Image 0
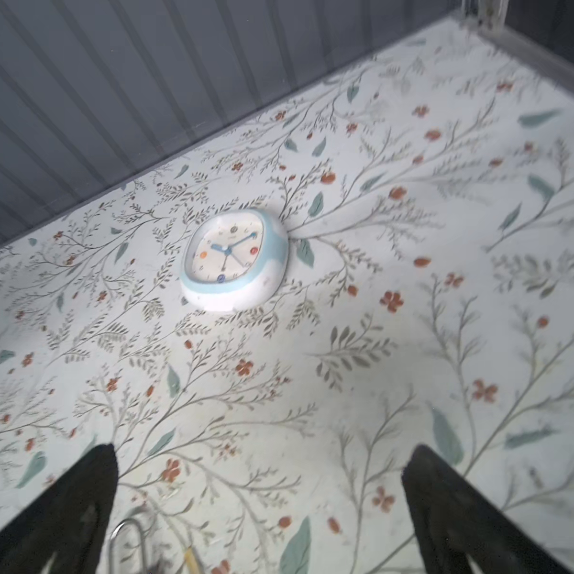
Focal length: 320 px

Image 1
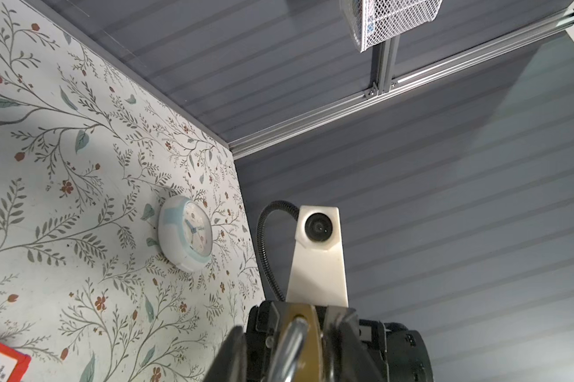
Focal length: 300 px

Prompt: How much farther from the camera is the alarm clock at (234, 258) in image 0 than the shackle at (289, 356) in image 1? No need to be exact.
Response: 8 inches

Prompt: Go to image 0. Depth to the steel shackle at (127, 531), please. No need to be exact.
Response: Roughly 9 inches

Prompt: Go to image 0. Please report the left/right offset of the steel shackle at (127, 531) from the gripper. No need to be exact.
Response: Left: 4 inches

